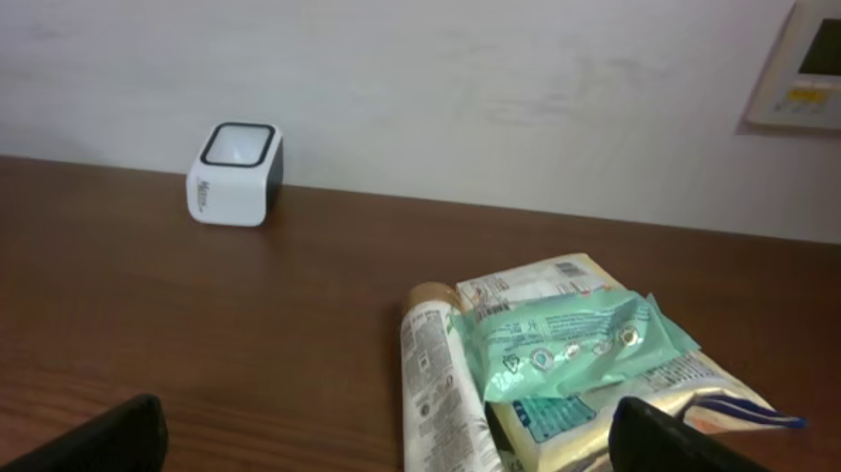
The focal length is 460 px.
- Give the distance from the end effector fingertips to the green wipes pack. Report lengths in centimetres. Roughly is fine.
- approx 19 cm
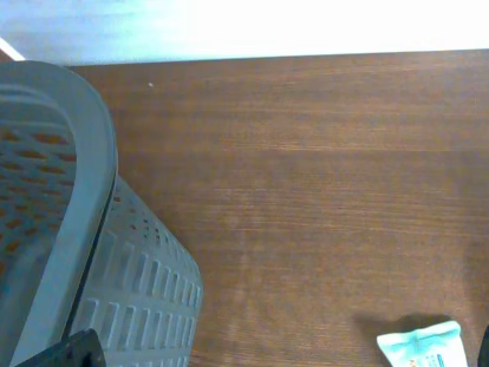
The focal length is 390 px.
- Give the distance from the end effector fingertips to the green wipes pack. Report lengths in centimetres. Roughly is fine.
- approx 31 cm
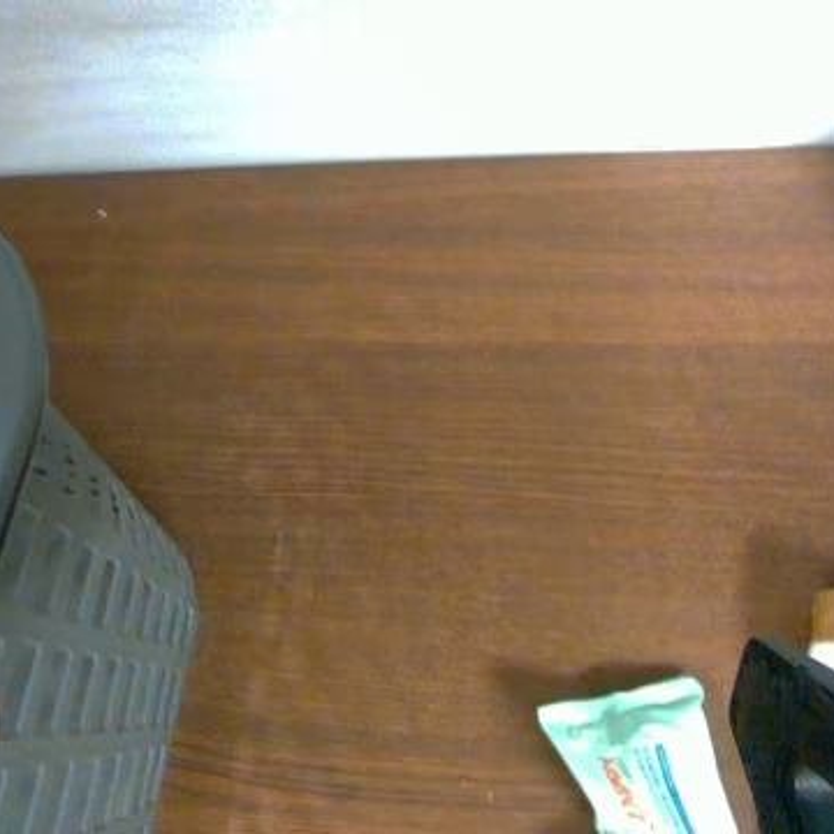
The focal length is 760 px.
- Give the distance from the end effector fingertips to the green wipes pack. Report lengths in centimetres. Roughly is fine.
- approx 32 cm
